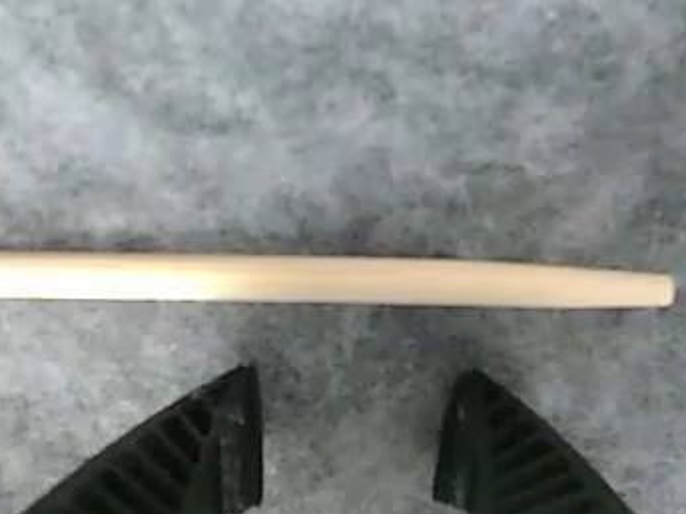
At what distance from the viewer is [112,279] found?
109 millimetres

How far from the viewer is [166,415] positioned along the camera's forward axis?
0.109m

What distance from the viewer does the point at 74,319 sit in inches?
4.56

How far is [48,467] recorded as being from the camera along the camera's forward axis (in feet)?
0.407

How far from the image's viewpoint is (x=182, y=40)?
10.3 cm

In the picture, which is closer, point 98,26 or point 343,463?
point 98,26

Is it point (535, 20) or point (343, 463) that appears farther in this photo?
point (343, 463)

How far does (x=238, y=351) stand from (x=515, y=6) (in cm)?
5.5

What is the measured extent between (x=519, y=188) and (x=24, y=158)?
0.060 m

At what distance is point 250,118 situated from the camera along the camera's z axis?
106 mm

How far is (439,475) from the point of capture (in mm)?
119

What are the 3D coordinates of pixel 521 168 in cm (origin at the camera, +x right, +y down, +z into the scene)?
(2.1, -1.1, 11.0)

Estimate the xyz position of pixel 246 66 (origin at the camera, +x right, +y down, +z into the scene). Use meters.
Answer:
(-0.011, -0.022, 0.104)

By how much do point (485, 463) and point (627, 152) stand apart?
0.041m

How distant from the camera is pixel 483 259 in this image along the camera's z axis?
0.114 metres

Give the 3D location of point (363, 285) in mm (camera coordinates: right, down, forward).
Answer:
(3, 4, 110)

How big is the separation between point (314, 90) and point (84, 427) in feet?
0.182

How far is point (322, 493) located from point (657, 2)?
0.076m

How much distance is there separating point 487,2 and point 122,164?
4.7 cm

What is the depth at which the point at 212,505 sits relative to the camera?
0.107m
